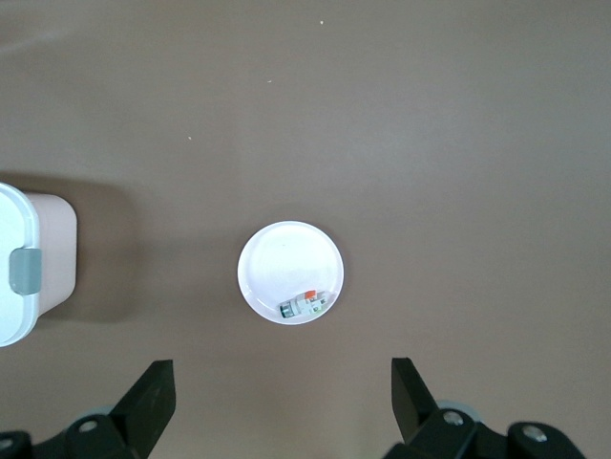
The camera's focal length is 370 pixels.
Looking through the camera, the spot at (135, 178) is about 64.8 cm away.
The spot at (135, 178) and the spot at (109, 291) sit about 21.3 cm from each other.
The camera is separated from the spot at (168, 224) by 65.6 cm.
